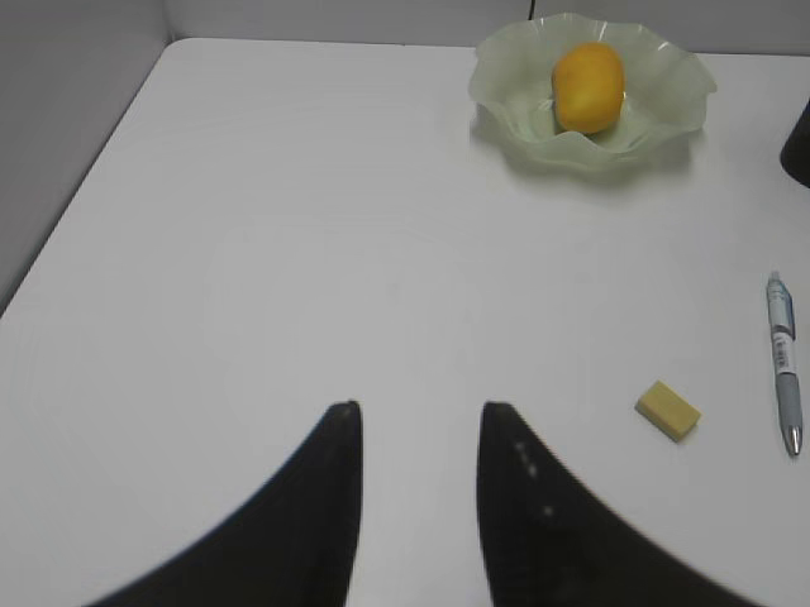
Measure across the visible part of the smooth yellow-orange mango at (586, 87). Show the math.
Physical size ≈ 6.0 cm
Edges: (553, 87), (623, 87)
Size in the image = 623 - 553 = 70 px
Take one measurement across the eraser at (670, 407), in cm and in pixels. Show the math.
Physical size ≈ 2.3 cm
Edges: (656, 425), (679, 397)
Size in the image = sqrt((679 - 656)^2 + (425 - 397)^2) = 36 px
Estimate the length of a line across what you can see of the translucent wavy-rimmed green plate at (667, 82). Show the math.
Physical size ≈ 19.7 cm
Edges: (472, 75), (705, 112)
Size in the image = sqrt((705 - 472)^2 + (112 - 75)^2) = 236 px
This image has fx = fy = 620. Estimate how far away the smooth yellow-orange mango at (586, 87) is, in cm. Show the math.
Depth = focal length * physical size / size in the image = 620 * 6.0 / 70 = 53.1 cm
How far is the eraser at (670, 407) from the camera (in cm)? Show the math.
Depth = focal length * physical size / size in the image = 620 * 2.3 / 36 = 39.6 cm
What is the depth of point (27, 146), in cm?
47.0
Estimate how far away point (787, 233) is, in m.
0.496
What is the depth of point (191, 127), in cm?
59.1
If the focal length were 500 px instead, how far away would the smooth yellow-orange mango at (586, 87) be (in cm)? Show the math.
Depth = focal length * physical size / size in the image = 500 * 6.0 / 70 = 42.9 cm
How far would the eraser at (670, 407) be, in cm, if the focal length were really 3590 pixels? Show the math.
Depth = focal length * physical size / size in the image = 3590 * 2.3 / 36 = 229.4 cm
